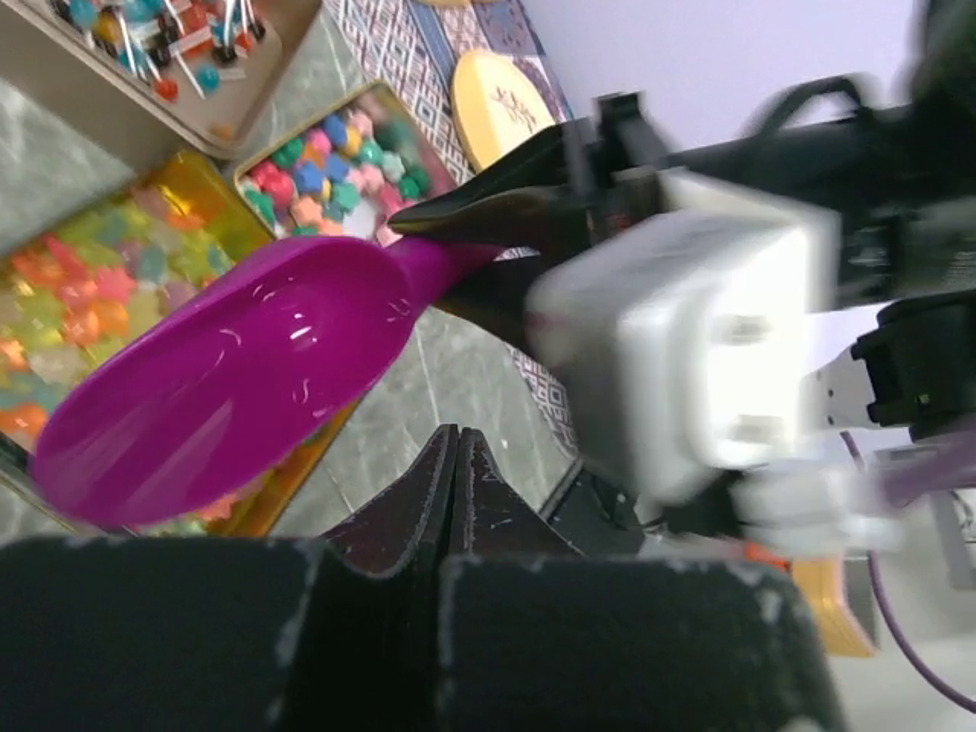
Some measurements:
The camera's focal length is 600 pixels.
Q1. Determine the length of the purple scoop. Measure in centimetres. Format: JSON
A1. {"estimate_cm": 13.8}

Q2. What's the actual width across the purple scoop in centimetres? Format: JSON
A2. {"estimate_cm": 5.4}

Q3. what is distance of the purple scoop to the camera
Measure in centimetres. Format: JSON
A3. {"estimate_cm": 18.1}

